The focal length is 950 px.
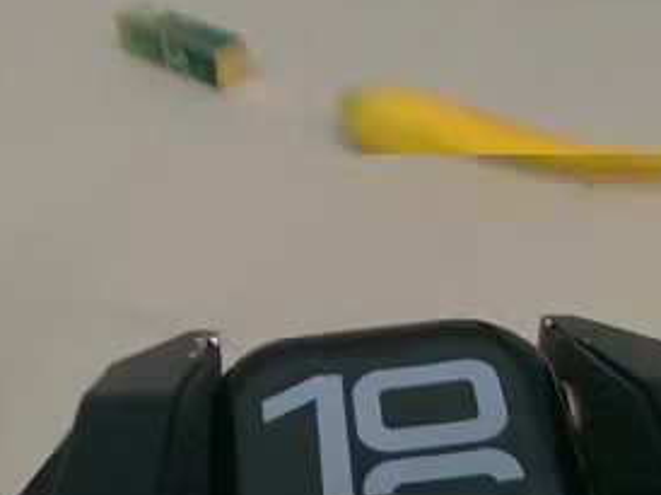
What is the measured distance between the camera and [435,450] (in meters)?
0.09

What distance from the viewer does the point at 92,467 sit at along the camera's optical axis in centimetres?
7.2

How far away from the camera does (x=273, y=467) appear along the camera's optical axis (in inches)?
3.37

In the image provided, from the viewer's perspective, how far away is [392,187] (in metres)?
0.40

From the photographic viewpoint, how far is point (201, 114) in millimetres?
447

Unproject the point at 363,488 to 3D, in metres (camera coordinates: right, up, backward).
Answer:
(0.003, -0.021, -0.083)

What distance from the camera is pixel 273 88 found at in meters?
0.47

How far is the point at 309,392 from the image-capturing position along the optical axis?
9.1cm

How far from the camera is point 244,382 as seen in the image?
9.3 cm

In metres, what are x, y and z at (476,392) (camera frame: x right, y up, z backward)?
(0.013, -0.013, -0.089)

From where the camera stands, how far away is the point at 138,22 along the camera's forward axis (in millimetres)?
481
